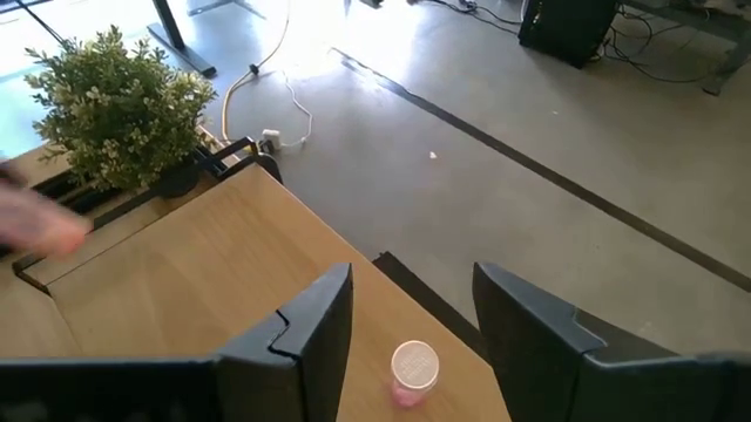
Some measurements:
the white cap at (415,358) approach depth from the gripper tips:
7.3 cm
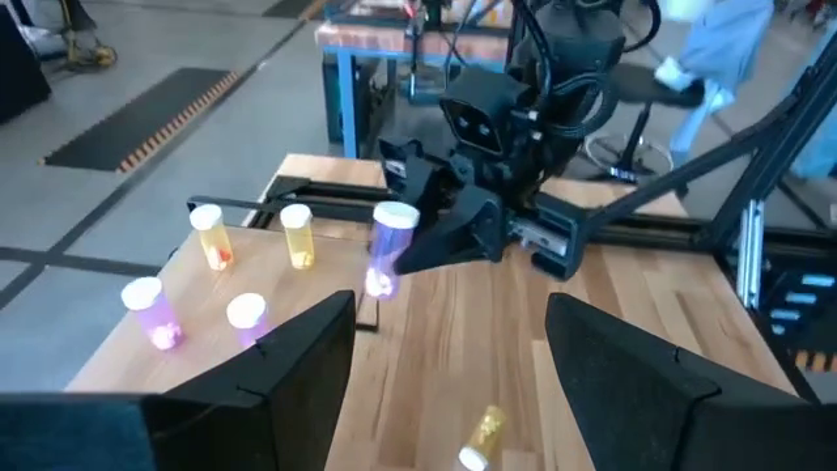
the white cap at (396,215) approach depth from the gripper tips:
13.8 cm
